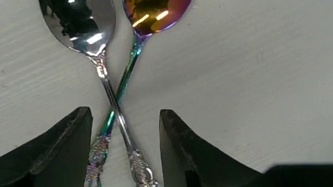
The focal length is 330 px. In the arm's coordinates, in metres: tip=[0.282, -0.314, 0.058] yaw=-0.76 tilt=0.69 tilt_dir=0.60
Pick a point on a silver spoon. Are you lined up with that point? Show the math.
Silver spoon: at (75, 7)
Where the gripper would land if lowered straight down: (117, 96)
Gap right in the image ≈ -0.021 m
Gap up in the image ≈ 0.048 m
Image right, in the arm's axes = (cos(yaw), sin(yaw)) = (cos(-0.76), sin(-0.76)) = (0.725, -0.689)
Image up, in the arm's axes = (-sin(yaw), cos(yaw)) = (0.689, 0.725)
Move = gap right × image right + gap up × image up = -0.021 × (0.725, -0.689) + 0.048 × (0.689, 0.725) = (0.018, 0.049) m
Goal = tip + move = (0.282, -0.314) + (0.018, 0.049) = (0.300, -0.265) m
Distance to move = √(0.018² + 0.049²) = 0.052 m
Lined up (within 0.02 m)? 0.052 ≥ 0.02, so no
